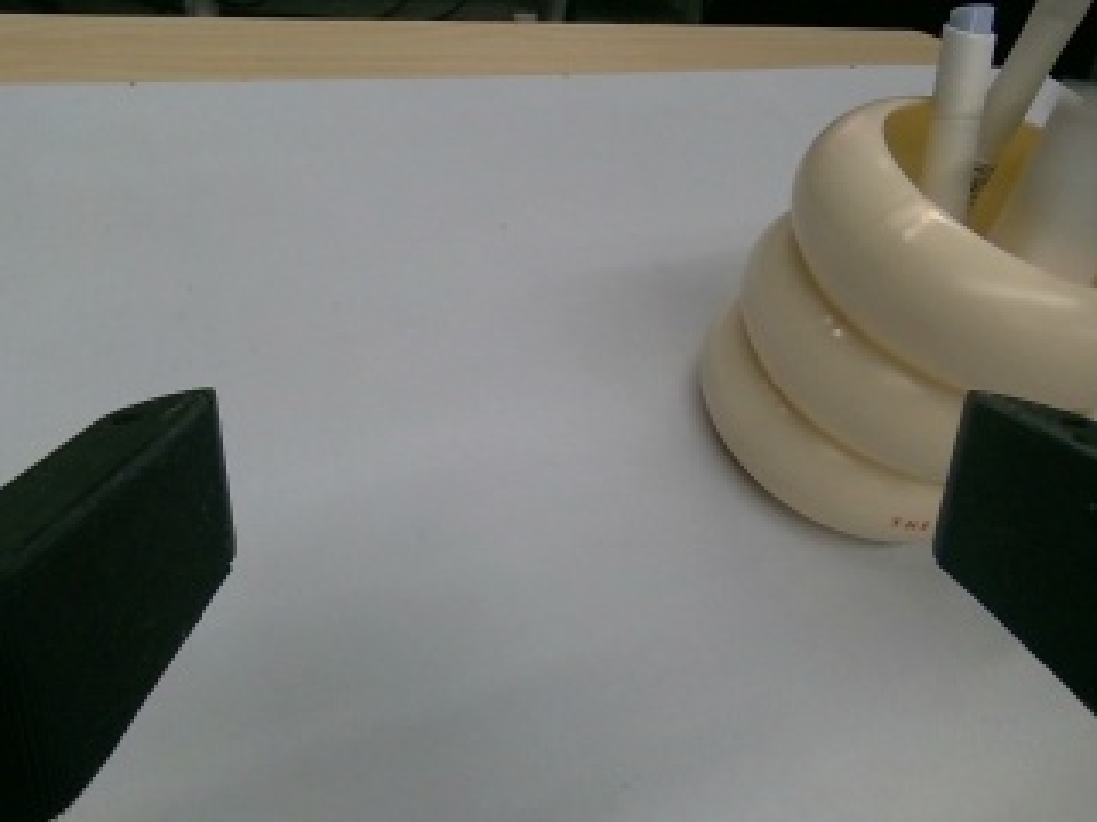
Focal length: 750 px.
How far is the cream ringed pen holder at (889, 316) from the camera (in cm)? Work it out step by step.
Physical size ≈ 9.1 cm
Edges: (761, 237), (1081, 410)
Size in the image = √((1081 - 761)² + (410 - 237)²) = 364 px
Depth = focal length × physical size / size in the image = 750 × 9.1 / 364 = 18.8 cm
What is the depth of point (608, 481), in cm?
22.4
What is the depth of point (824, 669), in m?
0.200
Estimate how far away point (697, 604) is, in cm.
20.4
